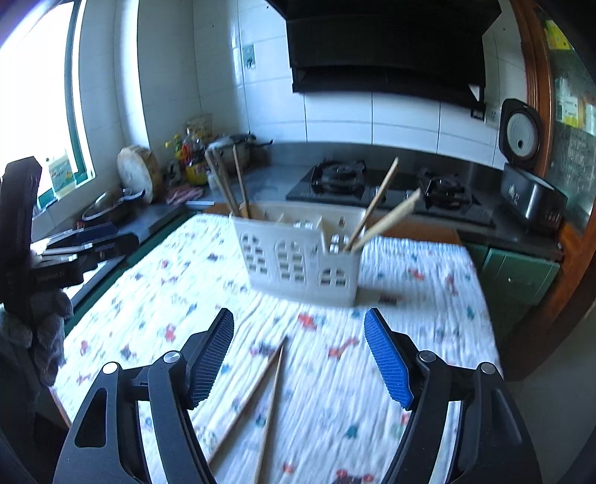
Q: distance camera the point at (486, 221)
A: The camera's distance to the point at (486, 221) comes out to 57.4cm.
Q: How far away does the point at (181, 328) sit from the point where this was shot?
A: The point at (181, 328) sits 33.3cm from the camera.
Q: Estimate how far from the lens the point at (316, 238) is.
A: The camera is separated from the point at (316, 238) by 28.8cm.
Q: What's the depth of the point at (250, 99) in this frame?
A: The point at (250, 99) has a depth from the camera of 100.9cm.
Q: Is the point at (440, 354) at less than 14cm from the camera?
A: no
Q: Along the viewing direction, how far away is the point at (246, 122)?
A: In this image, the depth of the point at (246, 122) is roughly 109.6cm.
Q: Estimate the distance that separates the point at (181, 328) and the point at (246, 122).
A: A string stretched from the point at (181, 328) to the point at (246, 122) would measure 114.5cm.
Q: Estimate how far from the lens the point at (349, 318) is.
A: The point at (349, 318) appears at a camera distance of 33.5cm.
